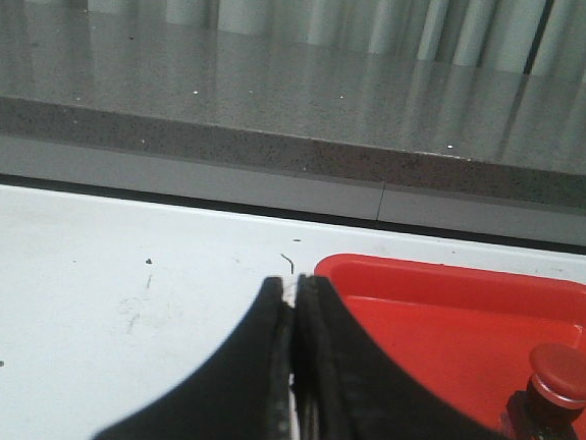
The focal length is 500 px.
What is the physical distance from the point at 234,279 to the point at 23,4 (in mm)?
947

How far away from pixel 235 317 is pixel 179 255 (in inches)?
3.88

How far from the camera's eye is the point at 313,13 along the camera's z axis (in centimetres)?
107.0

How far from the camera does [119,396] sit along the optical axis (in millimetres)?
317

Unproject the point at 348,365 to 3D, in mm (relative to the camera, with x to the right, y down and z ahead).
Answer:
(9, 23, 81)

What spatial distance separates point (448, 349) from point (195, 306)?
20.1 centimetres

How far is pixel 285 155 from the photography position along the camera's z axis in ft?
1.702

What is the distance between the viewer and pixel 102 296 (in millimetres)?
398

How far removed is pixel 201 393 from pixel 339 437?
0.065 ft

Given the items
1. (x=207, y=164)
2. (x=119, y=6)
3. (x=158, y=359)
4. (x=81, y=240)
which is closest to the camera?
(x=158, y=359)

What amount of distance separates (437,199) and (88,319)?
0.363 m

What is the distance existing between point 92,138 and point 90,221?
0.294ft

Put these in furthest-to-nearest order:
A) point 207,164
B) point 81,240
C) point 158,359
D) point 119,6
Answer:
1. point 119,6
2. point 207,164
3. point 81,240
4. point 158,359

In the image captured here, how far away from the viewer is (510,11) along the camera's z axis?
1061mm

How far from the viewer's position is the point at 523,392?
29.0cm

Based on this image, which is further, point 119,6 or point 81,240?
point 119,6

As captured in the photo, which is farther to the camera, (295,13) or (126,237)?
(295,13)

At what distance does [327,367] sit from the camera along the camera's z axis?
0.270 feet

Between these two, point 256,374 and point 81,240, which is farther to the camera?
point 81,240

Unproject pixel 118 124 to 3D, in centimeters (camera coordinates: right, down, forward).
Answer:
(-17.7, -9.7, 50.9)

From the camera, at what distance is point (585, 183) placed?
1.700 feet

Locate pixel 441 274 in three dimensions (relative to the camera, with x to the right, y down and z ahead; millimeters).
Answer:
(127, 47, 430)

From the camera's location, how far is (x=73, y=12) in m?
1.044
